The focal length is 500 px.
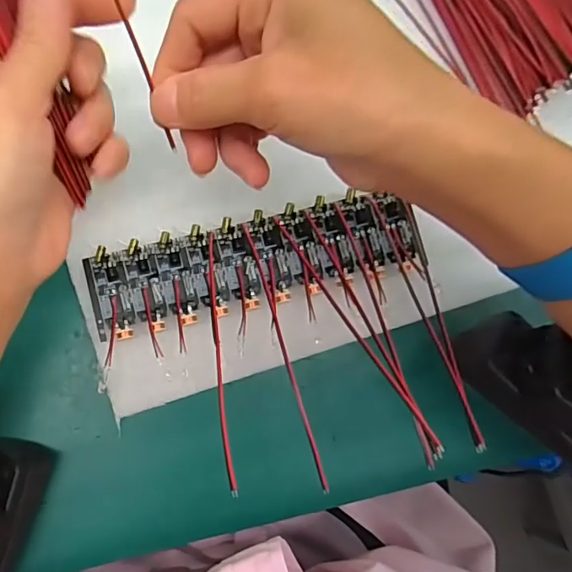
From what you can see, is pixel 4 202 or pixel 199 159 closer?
pixel 4 202

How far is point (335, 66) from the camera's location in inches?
6.22

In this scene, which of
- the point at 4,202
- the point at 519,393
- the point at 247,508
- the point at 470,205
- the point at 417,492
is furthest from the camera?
the point at 417,492

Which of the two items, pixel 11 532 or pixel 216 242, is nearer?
pixel 11 532

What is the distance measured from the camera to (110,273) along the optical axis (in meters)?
0.227

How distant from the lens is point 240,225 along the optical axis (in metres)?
0.251

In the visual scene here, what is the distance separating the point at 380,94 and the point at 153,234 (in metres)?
0.126

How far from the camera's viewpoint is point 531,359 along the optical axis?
22.5cm

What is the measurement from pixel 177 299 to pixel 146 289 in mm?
16

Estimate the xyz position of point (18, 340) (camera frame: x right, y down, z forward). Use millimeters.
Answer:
(-142, 28, 236)

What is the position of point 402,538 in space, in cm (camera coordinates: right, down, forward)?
(8.2, 19.6, 39.2)

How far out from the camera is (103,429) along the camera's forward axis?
230 mm

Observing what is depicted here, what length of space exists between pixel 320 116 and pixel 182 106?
0.163 feet

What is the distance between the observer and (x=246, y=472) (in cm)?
25.5

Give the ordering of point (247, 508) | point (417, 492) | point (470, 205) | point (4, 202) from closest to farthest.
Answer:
point (4, 202) < point (470, 205) < point (247, 508) < point (417, 492)

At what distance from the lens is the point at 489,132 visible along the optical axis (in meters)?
0.169

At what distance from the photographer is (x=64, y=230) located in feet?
0.612

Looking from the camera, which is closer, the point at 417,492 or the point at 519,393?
the point at 519,393

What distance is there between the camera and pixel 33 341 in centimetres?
24.0

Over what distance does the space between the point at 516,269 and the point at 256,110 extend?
11.0cm

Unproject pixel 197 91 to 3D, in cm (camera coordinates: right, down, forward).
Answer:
(-3.3, -6.4, 17.3)

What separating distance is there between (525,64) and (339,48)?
0.173 metres
